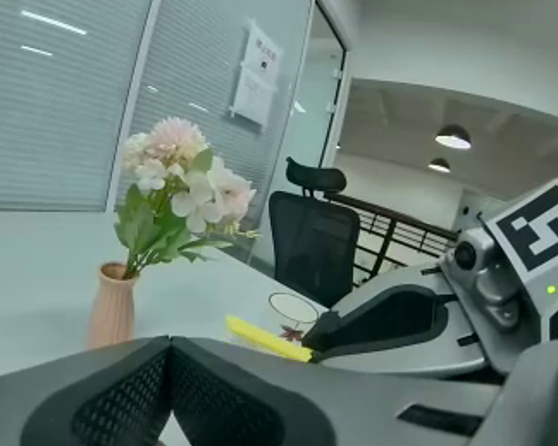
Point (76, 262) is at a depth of 16.3 inches.
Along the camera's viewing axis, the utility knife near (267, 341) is 6.5 inches out.
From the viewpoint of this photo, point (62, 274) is 14.1 inches away.
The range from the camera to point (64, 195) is 23.6 inches.
